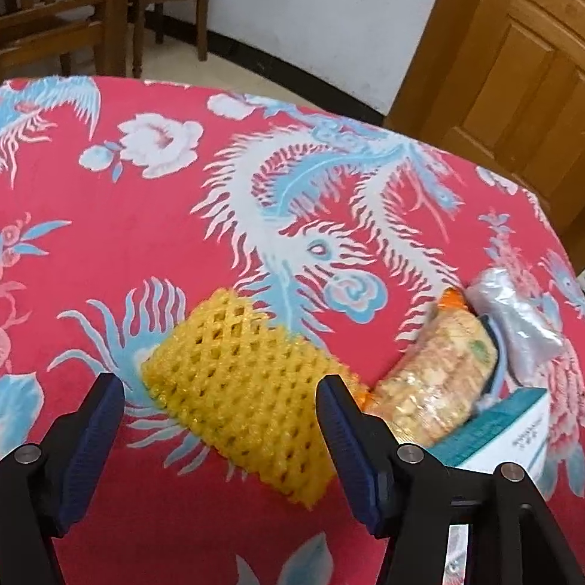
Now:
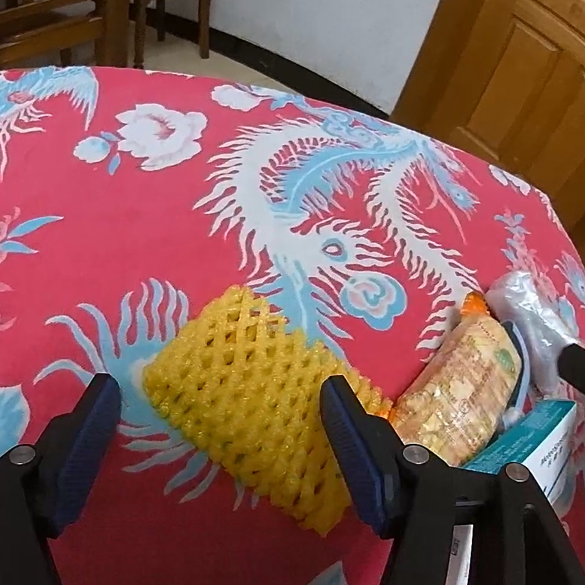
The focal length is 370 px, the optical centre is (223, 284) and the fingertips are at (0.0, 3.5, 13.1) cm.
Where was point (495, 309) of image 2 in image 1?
[473, 304]
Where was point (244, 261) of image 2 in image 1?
[236, 261]
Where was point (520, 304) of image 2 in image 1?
[497, 299]
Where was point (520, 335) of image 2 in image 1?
[497, 328]
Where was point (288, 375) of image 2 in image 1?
[271, 366]
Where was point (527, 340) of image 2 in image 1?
[504, 332]
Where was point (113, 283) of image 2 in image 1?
[117, 281]
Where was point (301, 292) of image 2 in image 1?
[288, 289]
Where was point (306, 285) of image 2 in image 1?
[292, 283]
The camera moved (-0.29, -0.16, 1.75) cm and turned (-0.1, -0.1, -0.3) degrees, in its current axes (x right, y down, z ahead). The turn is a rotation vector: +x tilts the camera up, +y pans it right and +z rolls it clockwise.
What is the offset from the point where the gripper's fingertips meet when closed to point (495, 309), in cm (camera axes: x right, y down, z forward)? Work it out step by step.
Same point in image 1: (473, 304)
Lens distortion: too large to triangulate
Depth by eye ≈ 16.0 cm
Right of the camera ≈ 14.7 cm
Down from the camera ≈ 1.3 cm
Offset = (right, down, depth) - fingertips = (14.7, 1.3, 16.0) - (0.0, 3.5, 13.1) = (14.7, -2.2, 2.9) cm
Between the fingers? no
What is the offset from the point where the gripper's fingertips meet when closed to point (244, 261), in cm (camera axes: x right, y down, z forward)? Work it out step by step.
Same point in image 1: (236, 261)
Lens distortion: small
Corrected for the turn = (236, 261) rotated by (0.1, 0.1, 0.3) degrees = (237, 260)
Parallax in x = 237 - 244 = -7 px, too small to triangulate
Depth by eye ≈ 16.5 cm
Right of the camera = (x - centre x) · depth / focal length = (244 - 223) · 16.5 / 370 = 0.9 cm
Down from the camera = (y - centre y) · depth / focal length = (261 - 284) · 16.5 / 370 = -1.0 cm
Offset = (right, down, depth) - fingertips = (0.9, -1.0, 16.5) - (0.0, 3.5, 13.1) = (0.9, -4.5, 3.4) cm
Between the fingers? no
